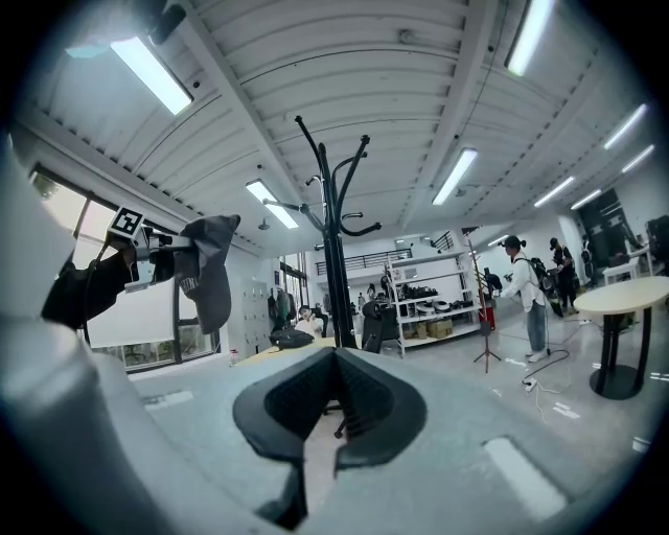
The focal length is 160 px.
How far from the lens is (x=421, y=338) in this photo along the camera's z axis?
2698 mm

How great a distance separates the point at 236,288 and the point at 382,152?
3245 millimetres

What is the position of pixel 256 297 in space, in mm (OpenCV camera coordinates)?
(-1684, 576, 3063)

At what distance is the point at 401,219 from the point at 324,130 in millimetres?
2606

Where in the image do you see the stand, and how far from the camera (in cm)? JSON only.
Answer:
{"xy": [332, 252], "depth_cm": 38.5}

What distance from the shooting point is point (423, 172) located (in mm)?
1929

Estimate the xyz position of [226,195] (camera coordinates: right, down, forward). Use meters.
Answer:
(-1.655, -1.111, 1.940)

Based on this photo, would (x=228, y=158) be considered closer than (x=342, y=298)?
No

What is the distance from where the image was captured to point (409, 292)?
3.09 m

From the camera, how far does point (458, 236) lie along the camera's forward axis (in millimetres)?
3230

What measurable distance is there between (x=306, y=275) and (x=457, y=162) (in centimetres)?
412.3

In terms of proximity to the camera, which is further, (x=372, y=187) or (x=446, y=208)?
(x=446, y=208)

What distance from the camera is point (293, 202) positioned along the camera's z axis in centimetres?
238.5

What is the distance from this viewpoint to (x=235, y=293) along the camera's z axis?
2.67 meters

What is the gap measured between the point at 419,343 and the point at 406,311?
2.293 feet

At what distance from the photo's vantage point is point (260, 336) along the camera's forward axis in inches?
115.62

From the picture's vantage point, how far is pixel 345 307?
14.39 inches

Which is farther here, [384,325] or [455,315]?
[455,315]
